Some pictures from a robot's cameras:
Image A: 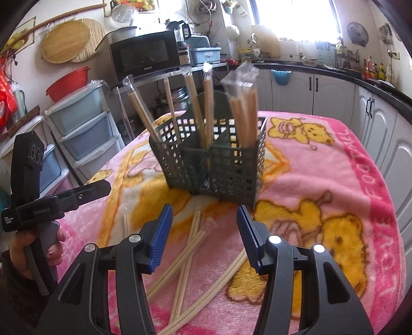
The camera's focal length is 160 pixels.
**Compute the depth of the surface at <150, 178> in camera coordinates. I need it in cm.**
34.9

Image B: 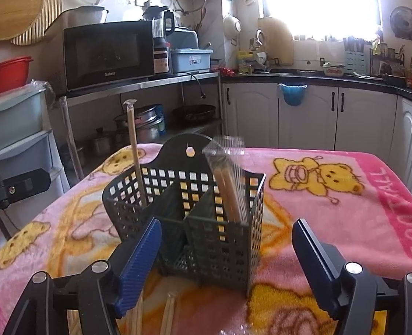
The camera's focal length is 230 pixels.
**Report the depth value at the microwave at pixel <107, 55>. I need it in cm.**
77.3

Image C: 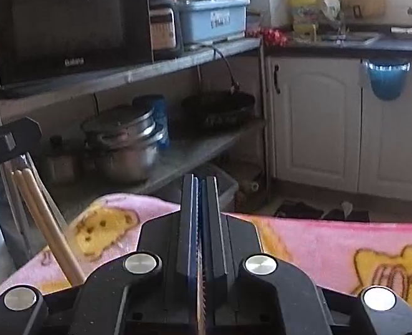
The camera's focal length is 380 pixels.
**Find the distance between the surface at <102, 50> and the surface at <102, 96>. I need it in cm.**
56.8

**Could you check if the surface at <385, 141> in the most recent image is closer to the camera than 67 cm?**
no

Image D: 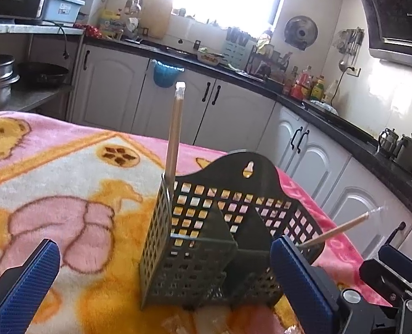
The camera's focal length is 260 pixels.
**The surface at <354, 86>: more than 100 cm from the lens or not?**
yes

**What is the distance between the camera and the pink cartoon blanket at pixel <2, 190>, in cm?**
28.1

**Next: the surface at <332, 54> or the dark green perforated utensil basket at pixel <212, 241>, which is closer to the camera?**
dark green perforated utensil basket at pixel <212, 241>

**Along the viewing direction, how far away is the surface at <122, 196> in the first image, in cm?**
31.7

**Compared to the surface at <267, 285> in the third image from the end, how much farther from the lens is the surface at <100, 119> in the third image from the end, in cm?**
100.1

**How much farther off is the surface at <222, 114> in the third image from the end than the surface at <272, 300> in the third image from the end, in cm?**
146.8

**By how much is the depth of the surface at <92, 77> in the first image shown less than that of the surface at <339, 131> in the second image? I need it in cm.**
52.8

